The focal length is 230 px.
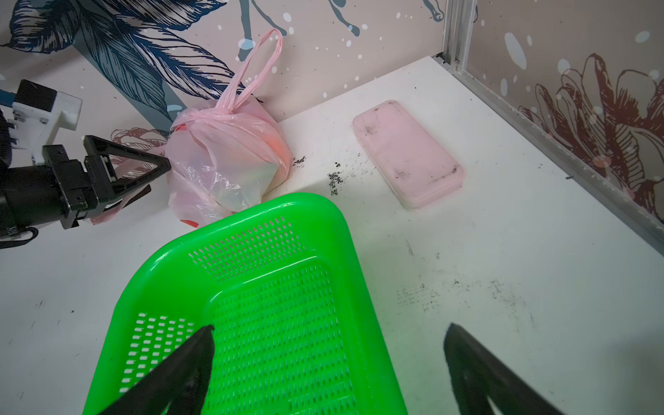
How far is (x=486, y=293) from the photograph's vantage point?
25.3 centimetres

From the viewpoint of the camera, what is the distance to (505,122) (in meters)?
0.361

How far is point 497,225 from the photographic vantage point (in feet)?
0.937

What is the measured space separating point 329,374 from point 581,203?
34.3 cm

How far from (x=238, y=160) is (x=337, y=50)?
1.018 ft

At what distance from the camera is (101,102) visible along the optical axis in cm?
43.8

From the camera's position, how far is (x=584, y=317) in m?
0.221

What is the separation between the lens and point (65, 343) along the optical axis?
1.218 ft

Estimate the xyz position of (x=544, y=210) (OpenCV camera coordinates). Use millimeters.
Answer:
(258, 8, 280)

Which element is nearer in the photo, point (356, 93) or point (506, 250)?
point (506, 250)

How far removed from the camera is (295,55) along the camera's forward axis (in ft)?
1.520

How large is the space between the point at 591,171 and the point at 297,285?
0.444m

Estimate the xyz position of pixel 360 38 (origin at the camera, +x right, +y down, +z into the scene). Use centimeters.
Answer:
(6.0, -31.1, 46.8)

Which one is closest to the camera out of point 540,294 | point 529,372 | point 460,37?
point 529,372

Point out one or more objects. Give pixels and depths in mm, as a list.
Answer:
- white table (503, 269): 260 mm
- bright green perforated basket (323, 222): 257 mm

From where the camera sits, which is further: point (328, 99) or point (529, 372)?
point (328, 99)

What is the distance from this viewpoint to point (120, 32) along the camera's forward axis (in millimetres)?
378

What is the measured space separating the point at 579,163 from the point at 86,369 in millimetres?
778
